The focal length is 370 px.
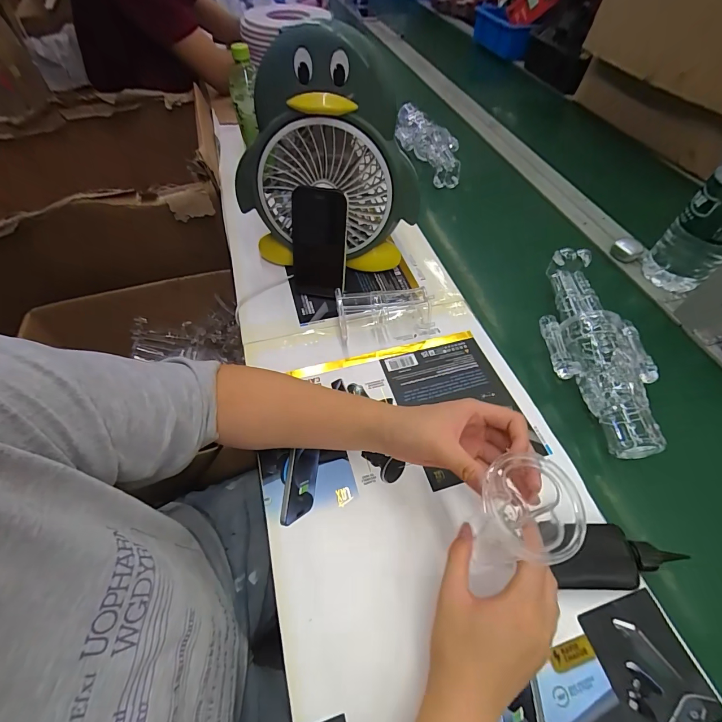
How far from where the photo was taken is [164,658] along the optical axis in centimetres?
24.9

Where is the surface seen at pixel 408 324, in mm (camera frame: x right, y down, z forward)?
(66, -51, 512)

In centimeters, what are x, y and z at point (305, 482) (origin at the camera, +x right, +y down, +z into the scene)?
(-6.0, 13.2, 39.8)

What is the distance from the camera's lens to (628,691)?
30.4 cm

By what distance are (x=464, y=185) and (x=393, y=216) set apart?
1.046 feet

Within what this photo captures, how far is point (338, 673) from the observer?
306 mm

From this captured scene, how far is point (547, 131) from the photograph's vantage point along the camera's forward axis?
1.221m

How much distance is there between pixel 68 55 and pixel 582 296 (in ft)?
5.566

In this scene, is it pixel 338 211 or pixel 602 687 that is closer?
pixel 602 687

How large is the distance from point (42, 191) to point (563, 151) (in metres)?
1.546

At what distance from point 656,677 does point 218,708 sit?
36.3 centimetres

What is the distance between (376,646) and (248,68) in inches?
34.56

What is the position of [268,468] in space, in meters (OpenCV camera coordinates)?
(-0.102, 0.119, 0.404)

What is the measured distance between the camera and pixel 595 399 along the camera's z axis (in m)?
0.441

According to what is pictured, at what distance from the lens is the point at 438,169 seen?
2.485ft

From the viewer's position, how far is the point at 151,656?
243mm

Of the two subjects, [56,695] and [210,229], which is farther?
[210,229]

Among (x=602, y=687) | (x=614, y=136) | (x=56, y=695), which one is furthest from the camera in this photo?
(x=614, y=136)

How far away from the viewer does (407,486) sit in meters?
0.394

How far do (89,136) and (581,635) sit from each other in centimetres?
133.3

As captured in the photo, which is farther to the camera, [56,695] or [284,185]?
[284,185]

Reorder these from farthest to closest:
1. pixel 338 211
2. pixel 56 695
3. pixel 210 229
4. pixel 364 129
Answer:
pixel 210 229, pixel 338 211, pixel 364 129, pixel 56 695

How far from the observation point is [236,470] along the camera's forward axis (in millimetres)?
568
